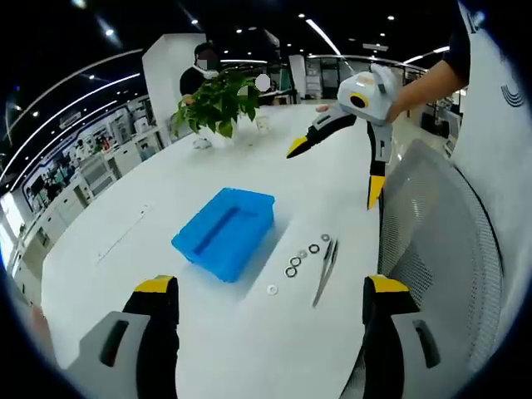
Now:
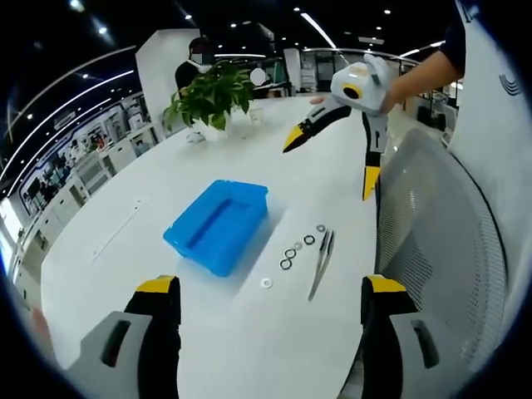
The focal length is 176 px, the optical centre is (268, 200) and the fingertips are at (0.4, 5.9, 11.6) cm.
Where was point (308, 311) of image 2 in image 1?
[312, 317]
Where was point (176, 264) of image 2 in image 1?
[183, 269]
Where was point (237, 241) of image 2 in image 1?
[244, 249]
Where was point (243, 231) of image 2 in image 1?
[251, 239]
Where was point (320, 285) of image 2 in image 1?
[324, 292]
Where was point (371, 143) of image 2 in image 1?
[375, 152]
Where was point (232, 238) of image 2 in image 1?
[239, 246]
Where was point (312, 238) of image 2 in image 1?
[316, 247]
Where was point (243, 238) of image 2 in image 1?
[250, 246]
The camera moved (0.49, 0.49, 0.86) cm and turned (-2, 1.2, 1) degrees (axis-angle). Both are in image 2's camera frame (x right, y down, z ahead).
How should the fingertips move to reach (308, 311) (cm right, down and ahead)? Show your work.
Same point in image 1: (312, 317)
Lens distortion: too large to triangulate
Estimated depth ≈ 18.6 cm
Right of the camera ≈ 5.0 cm
Down from the camera ≈ 14.0 cm
Offset = (right, down, depth) - fingertips = (5.0, 14.0, 18.6) - (0.4, 5.9, 11.6) = (4.6, 8.1, 7.0) cm
Between the fingers? no
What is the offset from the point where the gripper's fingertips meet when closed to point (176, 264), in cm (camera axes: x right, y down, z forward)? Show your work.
Same point in image 1: (183, 269)
Lens distortion: too large to triangulate
Estimated depth ≈ 26.2 cm
Right of the camera ≈ -16.1 cm
Down from the camera ≈ 11.2 cm
Offset = (right, down, depth) - fingertips = (-16.1, 11.2, 26.2) - (0.4, 5.9, 11.6) = (-16.5, 5.3, 14.6) cm
Between the fingers? no
